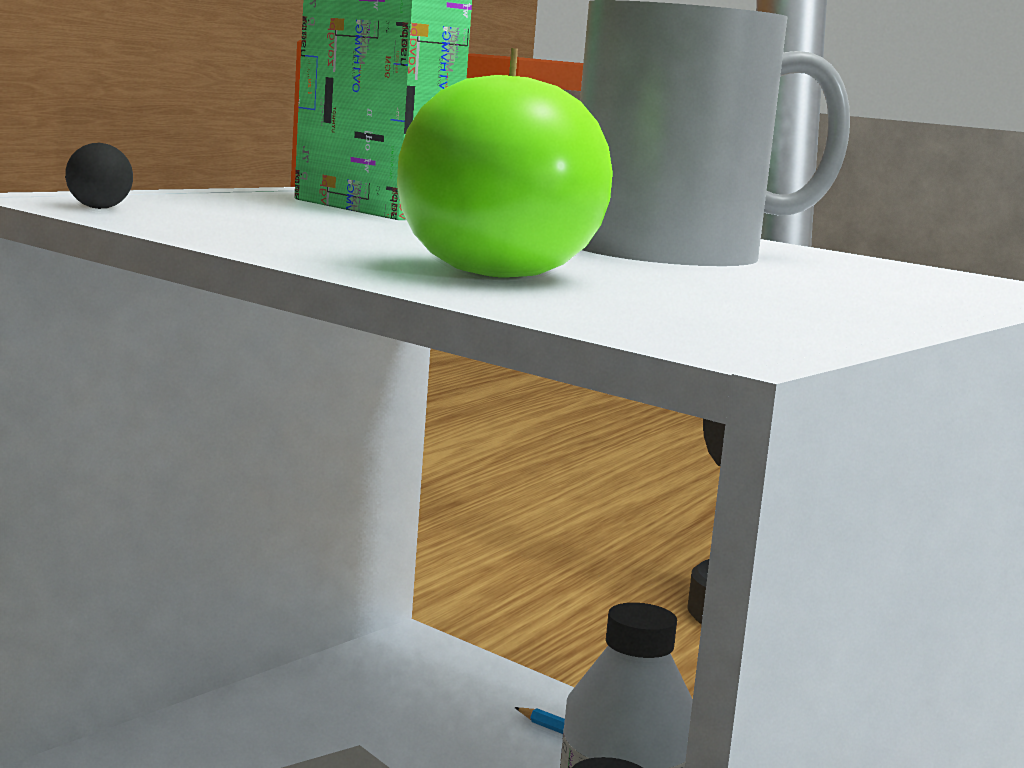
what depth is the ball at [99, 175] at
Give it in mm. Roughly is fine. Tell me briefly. Approximately 624 mm.
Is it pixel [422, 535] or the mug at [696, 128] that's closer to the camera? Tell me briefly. Closer: the mug at [696, 128]
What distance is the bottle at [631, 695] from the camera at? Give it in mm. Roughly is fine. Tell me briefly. 593 mm or so.
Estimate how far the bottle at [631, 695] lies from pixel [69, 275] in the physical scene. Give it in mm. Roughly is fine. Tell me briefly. Just about 340 mm.
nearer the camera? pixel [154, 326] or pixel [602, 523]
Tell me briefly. Going with pixel [154, 326].
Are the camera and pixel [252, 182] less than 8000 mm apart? Yes.
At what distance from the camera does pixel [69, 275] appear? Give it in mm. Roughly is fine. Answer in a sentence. It's about 687 mm away.
